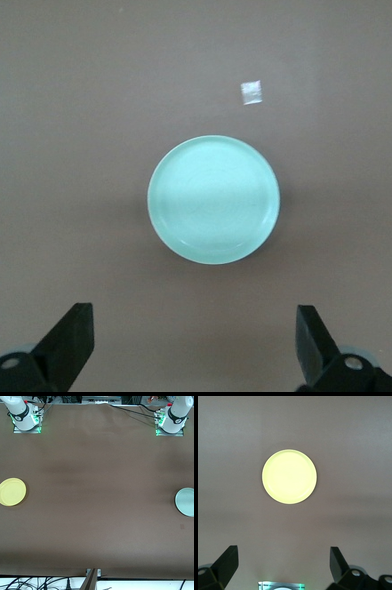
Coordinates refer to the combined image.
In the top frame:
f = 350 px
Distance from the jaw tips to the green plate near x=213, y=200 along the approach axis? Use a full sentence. Measured along the approach axis, the fingertips are short of the green plate near x=213, y=200 by 13.2 inches.
